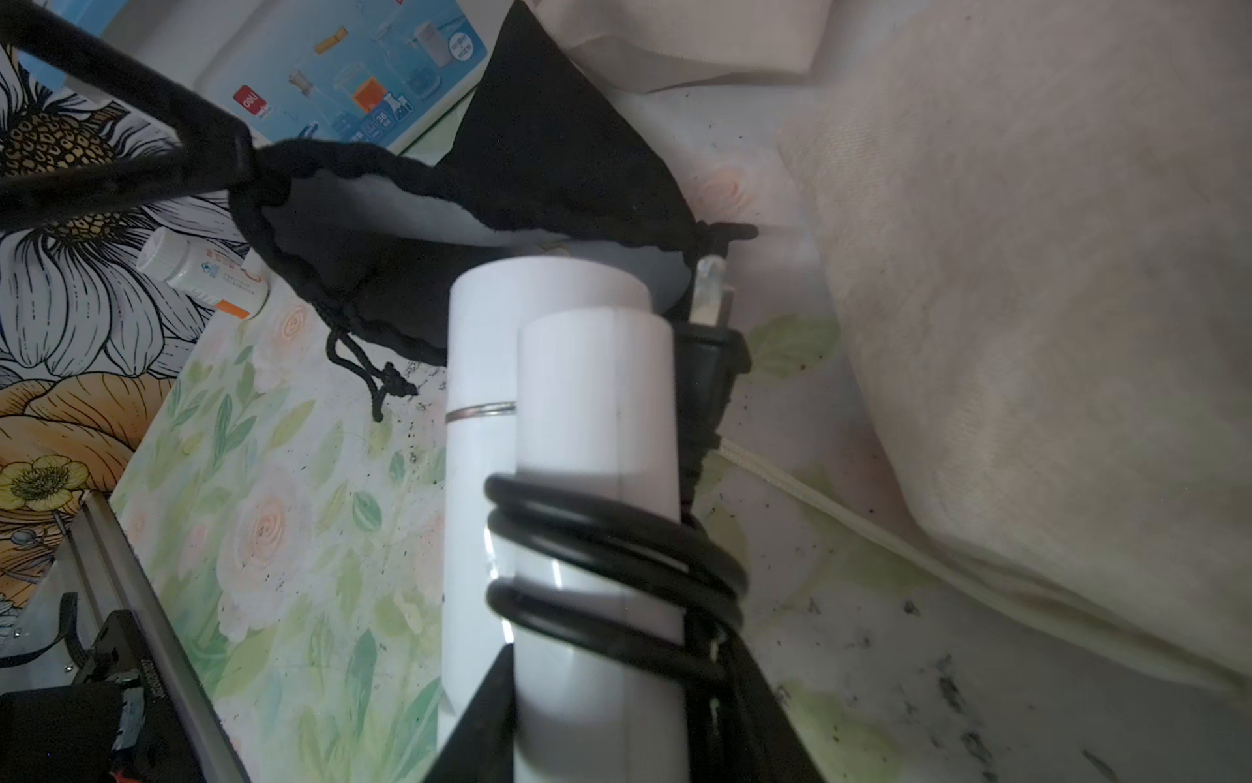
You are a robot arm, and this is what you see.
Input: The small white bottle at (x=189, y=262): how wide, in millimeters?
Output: I'd put it at 47 mm.
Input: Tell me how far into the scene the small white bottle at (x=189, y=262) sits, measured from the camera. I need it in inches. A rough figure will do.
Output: Approximately 15 in.
